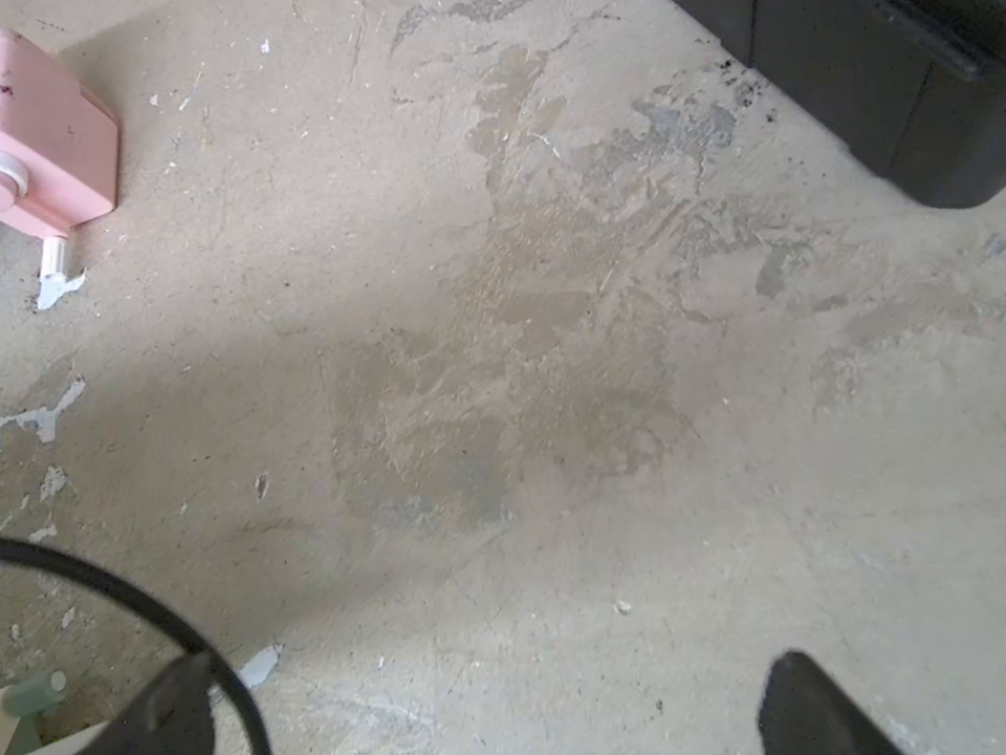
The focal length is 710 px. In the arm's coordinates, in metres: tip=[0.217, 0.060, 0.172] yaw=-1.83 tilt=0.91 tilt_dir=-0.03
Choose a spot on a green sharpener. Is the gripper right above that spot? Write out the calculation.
Green sharpener: pixel (26, 700)
Spot straight below the gripper: (621, 653)
Offset right in the picture ≈ -0.233 m
Offset up in the picture ≈ -0.020 m
Picture right, in the arm's axes = (cos(yaw), sin(yaw)) = (cos(-1.83), sin(-1.83)) = (-0.256, -0.967)
Picture up, in the arm's axes = (-sin(yaw), cos(yaw)) = (0.967, -0.256)
Move = offset right * picture right + offset up * picture up = -0.233 * (-0.256, -0.967) + (-0.020) * (0.967, -0.256) = (0.040, 0.230) m
New position = tip + move = (0.217, 0.060) + (0.040, 0.230) = (0.257, 0.290) m
Length of the move = sqrt(0.040^2 + 0.230^2) = 0.233 m
Lined up (within 0.02 m)? 0.233 >= 0.02, so no
